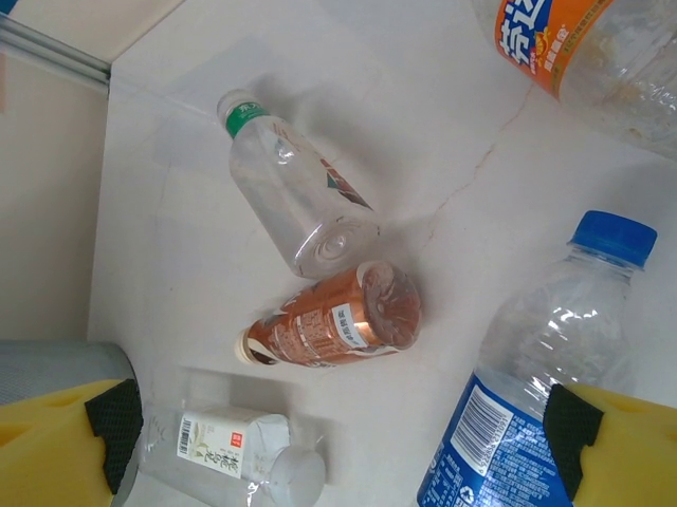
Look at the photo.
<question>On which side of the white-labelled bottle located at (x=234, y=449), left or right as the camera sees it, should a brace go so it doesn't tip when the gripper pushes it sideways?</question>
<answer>left</answer>
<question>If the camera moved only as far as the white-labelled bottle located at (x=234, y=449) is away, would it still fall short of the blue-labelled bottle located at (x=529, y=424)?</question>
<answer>no</answer>
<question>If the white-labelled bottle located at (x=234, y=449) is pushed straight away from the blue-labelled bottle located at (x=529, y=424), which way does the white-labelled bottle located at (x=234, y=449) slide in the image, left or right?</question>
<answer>left</answer>
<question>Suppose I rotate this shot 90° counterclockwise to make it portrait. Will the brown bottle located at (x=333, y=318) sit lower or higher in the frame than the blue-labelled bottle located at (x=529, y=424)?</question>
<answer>lower</answer>
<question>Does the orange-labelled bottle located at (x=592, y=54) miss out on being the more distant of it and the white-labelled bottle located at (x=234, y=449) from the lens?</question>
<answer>yes</answer>
